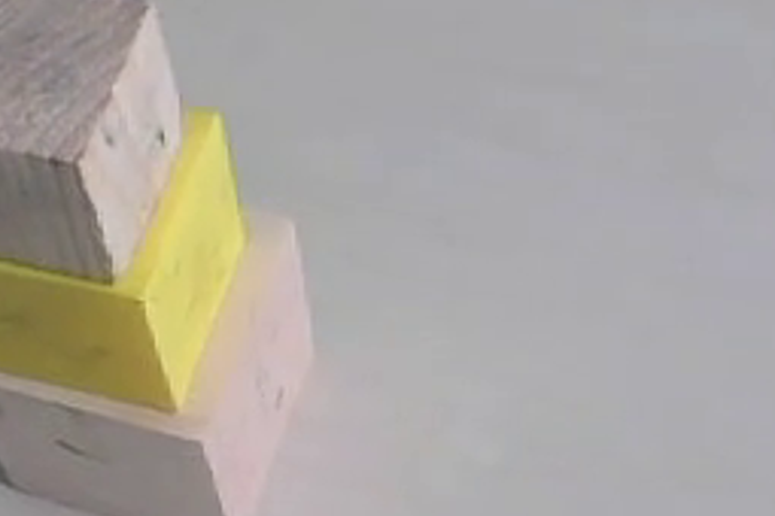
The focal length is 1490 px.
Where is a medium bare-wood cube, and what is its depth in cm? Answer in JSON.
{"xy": [37, 110], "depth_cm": 33.0}
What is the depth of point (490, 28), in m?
0.565
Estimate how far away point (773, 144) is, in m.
0.519
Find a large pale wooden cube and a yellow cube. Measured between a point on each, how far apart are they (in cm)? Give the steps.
Large pale wooden cube: pixel (183, 475), depth ≈ 43.3 cm
Yellow cube: pixel (123, 341), depth ≈ 38.3 cm
Difference in the image plane ≈ 4.0 cm
Depth difference = 43.3 - 38.3 = 5.0 cm
Straight-line distance = sqrt(difference in the image plane^2 + depth difference^2) = sqrt(4.0^2 + 5.0^2) = 6.4 cm
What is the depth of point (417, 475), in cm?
47.9
